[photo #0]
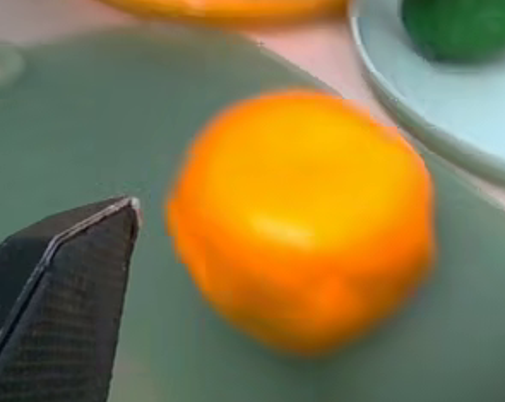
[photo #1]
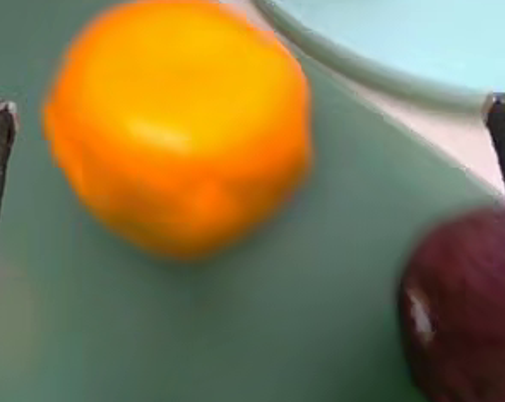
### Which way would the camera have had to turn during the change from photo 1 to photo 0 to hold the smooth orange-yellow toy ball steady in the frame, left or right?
right

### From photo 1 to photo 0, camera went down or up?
up

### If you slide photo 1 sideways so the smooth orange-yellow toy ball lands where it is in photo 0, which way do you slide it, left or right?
right

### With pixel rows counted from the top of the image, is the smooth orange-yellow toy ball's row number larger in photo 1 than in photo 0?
no

